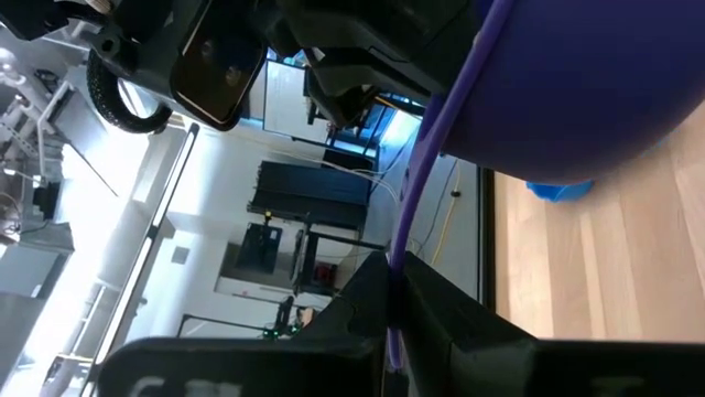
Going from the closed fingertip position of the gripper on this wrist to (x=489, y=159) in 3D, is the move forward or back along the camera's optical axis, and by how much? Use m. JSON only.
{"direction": "back", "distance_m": 0.018}

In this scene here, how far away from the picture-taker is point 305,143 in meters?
4.798

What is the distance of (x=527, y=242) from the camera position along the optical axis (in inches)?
17.19

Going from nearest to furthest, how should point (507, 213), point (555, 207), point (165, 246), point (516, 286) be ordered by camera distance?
point (555, 207)
point (516, 286)
point (507, 213)
point (165, 246)

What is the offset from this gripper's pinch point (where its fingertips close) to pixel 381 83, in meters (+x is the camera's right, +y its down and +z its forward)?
(0.001, -0.070, 0.043)

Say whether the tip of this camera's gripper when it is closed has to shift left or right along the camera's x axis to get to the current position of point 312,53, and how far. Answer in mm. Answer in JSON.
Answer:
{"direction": "left", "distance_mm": 29}

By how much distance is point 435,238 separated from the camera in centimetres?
276.4

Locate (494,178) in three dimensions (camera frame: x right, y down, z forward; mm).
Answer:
(213, -37, 547)

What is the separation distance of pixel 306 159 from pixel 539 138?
4840 mm

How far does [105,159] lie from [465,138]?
396.6 centimetres

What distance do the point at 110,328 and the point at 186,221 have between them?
1.409 m

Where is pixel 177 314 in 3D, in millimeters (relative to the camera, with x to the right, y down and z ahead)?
(-2147, 1361, 4280)

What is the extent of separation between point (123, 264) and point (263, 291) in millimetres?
1584

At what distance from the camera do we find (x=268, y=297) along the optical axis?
4.506m

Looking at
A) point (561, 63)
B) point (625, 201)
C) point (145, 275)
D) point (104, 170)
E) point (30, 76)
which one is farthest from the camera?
point (145, 275)

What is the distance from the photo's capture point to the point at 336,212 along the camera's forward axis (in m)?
4.776

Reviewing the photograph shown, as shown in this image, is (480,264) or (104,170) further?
(104,170)

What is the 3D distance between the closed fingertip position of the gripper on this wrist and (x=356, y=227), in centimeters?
469.6

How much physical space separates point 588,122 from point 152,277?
501.6 cm

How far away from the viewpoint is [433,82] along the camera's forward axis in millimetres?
123

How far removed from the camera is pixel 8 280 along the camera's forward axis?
2794 millimetres

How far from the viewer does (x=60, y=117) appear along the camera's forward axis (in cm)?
266.3

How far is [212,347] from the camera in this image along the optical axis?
0.035 metres

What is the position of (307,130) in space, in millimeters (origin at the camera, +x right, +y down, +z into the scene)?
(-584, -876, 4378)

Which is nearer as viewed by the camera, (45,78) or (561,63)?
(561,63)

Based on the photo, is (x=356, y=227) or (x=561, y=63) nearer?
(x=561, y=63)

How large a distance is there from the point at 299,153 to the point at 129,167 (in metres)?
1.985
